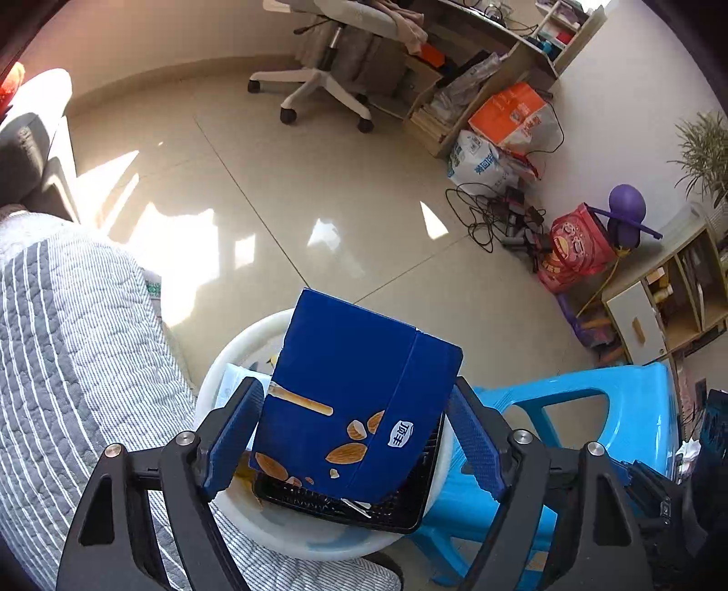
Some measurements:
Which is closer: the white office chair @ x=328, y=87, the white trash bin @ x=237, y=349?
the white trash bin
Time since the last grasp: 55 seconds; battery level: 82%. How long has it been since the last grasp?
It has been 55 seconds since the last grasp.
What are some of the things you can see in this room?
I can see a blue box, a white bin, a blue plastic stool, a striped bedspread, an office chair, a desk and a plant.
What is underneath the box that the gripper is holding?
A round white bin with a black tray in it is under the box.
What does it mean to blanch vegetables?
Boil briefly, then cool in ice water
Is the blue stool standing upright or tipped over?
Standing upright
